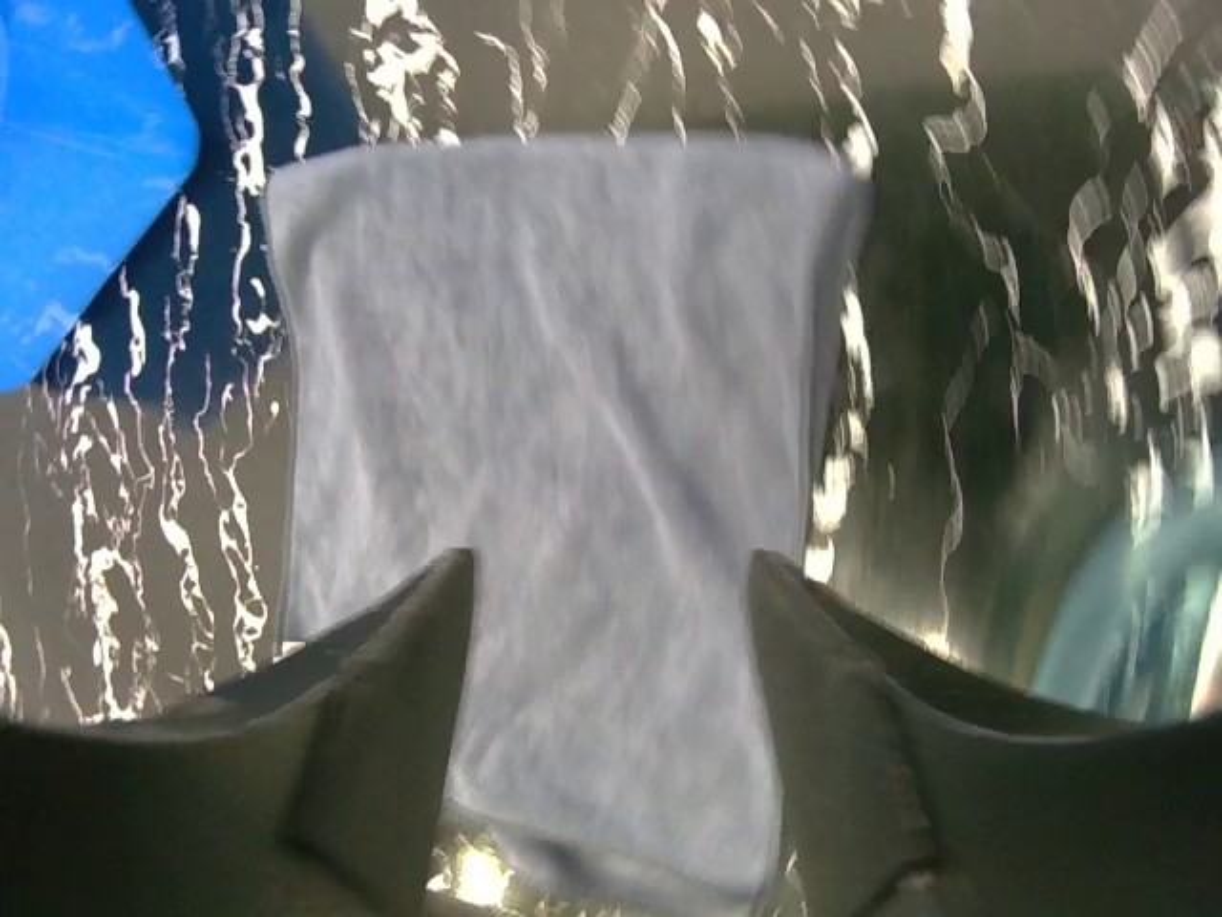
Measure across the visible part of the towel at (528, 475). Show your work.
Physical span ≈ 33.8 cm
Edge pixels: (482, 822), (574, 139)
Span in pixels = √((574 - 482)² + (822 - 139)²) = 689 px
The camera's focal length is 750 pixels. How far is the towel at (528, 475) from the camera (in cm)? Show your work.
Depth = focal length · physical span / span in pixels = 750 · 33.8 / 689 = 36.8 cm
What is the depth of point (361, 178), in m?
0.381
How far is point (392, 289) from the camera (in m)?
0.378
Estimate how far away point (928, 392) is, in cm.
28.1
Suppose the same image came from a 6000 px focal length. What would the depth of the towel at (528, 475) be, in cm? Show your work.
Depth = focal length · physical span / span in pixels = 6000 · 33.8 / 689 = 294.3 cm
